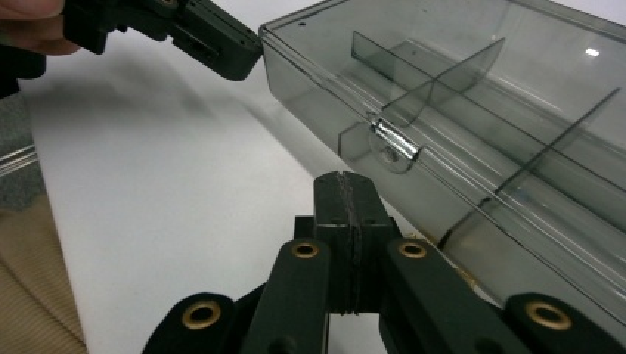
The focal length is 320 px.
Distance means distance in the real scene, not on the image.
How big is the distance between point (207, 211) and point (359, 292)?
0.095 m

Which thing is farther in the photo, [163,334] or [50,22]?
[50,22]

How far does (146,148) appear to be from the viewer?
175mm

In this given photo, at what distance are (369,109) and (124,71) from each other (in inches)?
7.53

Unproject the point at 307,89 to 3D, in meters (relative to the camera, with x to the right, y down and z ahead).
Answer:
(-0.002, -0.039, 0.141)

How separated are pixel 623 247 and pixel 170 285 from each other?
7.12 inches

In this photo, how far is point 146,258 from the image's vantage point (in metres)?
0.134

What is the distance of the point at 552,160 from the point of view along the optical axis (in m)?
0.154

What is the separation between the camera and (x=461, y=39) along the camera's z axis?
20.1 centimetres

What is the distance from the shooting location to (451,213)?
0.341 feet

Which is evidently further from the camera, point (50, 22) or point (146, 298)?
point (50, 22)

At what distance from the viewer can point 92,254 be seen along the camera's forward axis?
0.137 m

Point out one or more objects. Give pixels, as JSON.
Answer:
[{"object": "clear latch", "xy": [396, 151]}]

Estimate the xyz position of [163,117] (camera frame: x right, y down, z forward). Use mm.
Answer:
(-89, -35, 190)

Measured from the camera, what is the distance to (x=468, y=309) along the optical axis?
49mm

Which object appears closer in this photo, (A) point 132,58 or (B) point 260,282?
(B) point 260,282

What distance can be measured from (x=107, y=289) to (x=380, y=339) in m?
0.107

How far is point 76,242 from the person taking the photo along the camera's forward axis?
14.0cm
